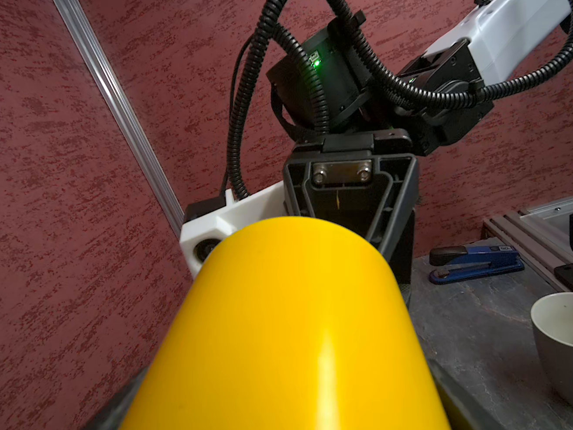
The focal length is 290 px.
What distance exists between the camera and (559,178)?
0.65 meters

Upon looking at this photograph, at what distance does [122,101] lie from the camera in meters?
0.70

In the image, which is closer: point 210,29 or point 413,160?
point 413,160

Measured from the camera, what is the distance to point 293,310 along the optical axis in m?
0.07

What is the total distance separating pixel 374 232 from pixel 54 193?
1.904 ft

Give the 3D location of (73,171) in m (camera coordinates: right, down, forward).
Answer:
(-0.399, -0.076, 0.550)

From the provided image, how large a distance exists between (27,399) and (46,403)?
0.03 m

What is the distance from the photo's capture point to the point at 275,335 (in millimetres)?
64

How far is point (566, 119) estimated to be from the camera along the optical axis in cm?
60.5

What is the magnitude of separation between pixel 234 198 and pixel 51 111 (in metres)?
0.56

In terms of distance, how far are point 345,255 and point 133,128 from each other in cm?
76.6

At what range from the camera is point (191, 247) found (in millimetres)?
184

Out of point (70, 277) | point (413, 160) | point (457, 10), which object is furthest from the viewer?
point (457, 10)

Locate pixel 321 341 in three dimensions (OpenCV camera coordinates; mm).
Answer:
(7, 25, 63)

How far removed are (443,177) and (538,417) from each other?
0.46 meters

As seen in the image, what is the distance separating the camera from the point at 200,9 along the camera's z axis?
2.039ft

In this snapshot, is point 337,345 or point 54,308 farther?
point 54,308

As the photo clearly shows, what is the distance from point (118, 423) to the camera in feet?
0.23

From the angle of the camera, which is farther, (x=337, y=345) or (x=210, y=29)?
(x=210, y=29)

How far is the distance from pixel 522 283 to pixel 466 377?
0.695 ft

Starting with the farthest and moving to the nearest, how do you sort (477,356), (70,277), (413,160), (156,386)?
(70,277) → (477,356) → (413,160) → (156,386)

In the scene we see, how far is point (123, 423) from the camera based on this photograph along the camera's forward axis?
0.06 meters

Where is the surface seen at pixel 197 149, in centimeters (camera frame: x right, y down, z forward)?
(-22.1, -15.2, 73.5)
